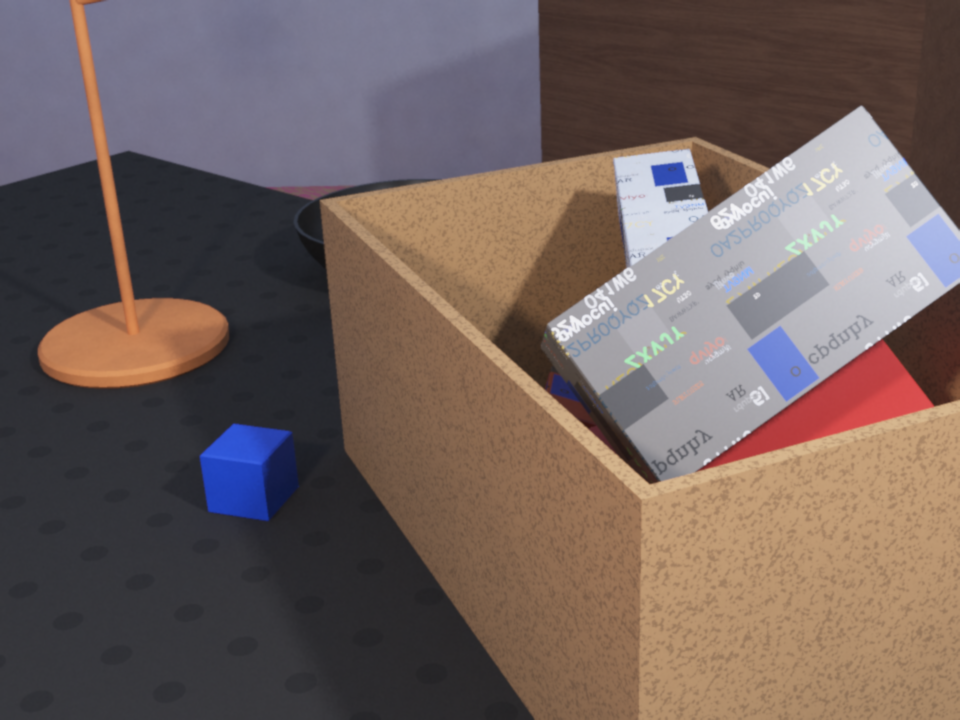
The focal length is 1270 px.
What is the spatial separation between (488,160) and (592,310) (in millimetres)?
2943

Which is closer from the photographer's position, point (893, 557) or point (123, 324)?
point (893, 557)

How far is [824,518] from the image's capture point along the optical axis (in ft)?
1.565

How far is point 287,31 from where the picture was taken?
3.337m

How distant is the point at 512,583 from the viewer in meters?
0.578

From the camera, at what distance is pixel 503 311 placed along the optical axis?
82.7cm

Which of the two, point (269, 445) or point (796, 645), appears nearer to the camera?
point (796, 645)

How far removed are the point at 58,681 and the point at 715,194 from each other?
19.24 inches

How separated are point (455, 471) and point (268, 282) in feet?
1.728

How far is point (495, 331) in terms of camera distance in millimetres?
831

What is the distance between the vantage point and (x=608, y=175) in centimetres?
82.0

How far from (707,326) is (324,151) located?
9.907 ft

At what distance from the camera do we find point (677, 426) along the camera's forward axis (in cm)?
54.1

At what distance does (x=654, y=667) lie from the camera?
47.1cm

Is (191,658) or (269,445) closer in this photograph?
(191,658)

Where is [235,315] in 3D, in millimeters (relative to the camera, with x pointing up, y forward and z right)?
(36, 1041, -200)

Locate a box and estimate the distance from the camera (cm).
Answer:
(756,301), 55.0 cm

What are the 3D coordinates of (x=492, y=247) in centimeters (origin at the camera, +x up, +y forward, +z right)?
(7.1, 80.6, 0.8)
